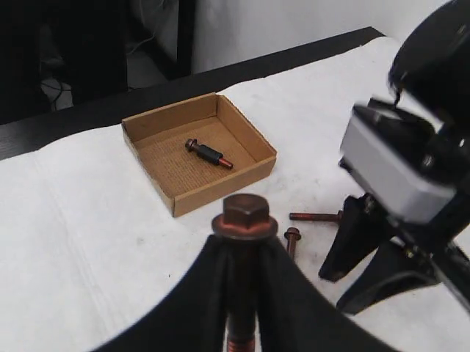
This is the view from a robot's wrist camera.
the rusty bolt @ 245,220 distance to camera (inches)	4
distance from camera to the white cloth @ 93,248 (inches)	16
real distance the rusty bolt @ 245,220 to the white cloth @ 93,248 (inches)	14
